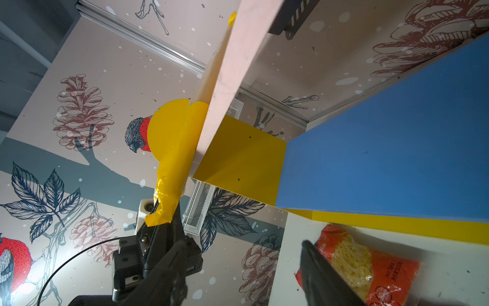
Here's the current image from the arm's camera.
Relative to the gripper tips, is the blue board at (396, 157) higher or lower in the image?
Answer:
higher
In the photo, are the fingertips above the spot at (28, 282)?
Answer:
yes
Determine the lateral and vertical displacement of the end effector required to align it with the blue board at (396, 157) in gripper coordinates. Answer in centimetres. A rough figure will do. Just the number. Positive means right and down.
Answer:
+22, +3
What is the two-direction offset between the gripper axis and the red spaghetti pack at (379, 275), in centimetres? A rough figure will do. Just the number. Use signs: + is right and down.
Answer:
+23, +22
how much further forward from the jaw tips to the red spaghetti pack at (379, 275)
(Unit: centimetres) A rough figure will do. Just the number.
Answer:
11
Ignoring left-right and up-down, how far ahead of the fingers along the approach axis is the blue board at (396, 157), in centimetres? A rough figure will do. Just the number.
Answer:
16
